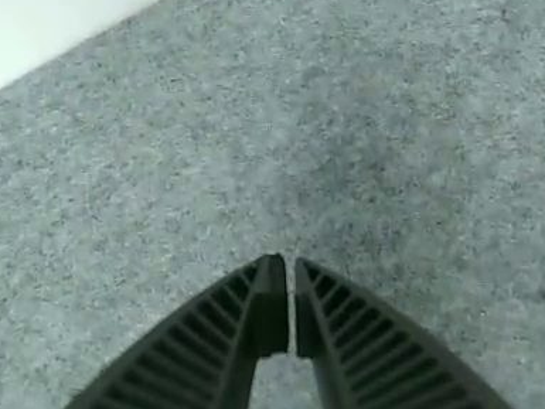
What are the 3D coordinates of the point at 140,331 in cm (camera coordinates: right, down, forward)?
(-5.8, 5.6, 29.3)

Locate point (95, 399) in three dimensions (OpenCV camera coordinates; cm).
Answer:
(-2.4, 2.7, 9.3)

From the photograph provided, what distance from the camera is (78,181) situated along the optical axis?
33.0cm

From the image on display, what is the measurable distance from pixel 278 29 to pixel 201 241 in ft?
0.414

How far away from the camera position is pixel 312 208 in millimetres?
301

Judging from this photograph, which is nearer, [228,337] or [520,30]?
[228,337]

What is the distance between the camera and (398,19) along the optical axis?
1.101ft

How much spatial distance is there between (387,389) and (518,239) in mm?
208

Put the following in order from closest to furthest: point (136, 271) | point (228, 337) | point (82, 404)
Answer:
1. point (82, 404)
2. point (228, 337)
3. point (136, 271)

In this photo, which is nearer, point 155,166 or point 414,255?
point 414,255

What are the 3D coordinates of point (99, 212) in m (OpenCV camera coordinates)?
(-0.083, 0.004, 0.321)

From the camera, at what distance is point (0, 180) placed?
0.339 m

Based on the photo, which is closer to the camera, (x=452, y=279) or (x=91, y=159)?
(x=452, y=279)

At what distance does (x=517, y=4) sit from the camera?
325mm

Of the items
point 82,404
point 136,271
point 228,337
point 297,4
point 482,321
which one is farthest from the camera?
point 297,4

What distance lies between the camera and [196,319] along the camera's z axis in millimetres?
112

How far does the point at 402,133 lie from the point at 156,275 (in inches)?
5.30

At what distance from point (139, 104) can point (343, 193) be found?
0.396ft

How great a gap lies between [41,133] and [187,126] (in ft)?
0.256

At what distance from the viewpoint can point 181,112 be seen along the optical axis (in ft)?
1.101

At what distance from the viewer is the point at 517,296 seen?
269 mm

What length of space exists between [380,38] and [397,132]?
58 mm

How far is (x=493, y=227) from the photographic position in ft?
0.926
